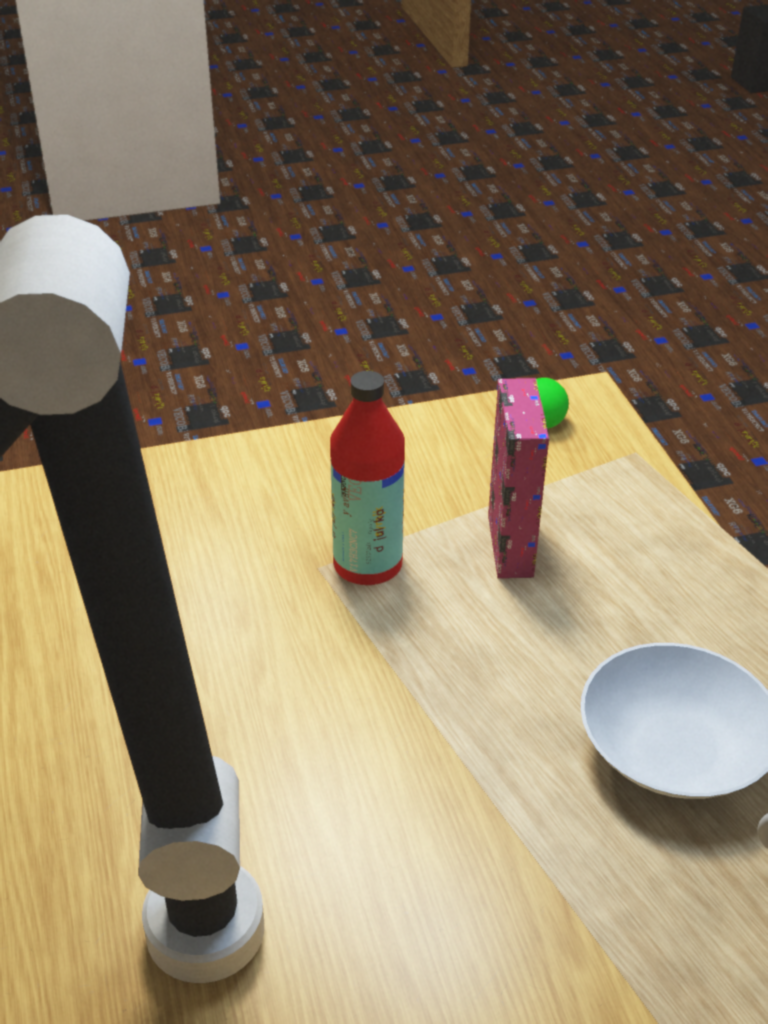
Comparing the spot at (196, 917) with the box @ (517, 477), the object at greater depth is the box @ (517, 477).
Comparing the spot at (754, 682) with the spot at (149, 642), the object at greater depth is the spot at (754, 682).
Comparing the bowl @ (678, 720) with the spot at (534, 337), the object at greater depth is the spot at (534, 337).
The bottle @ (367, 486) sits 1.20 m from the camera.
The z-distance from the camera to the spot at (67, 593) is 1.27 m.
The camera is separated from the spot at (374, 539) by 1.24 m.
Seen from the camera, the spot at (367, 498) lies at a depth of 1.21 m.
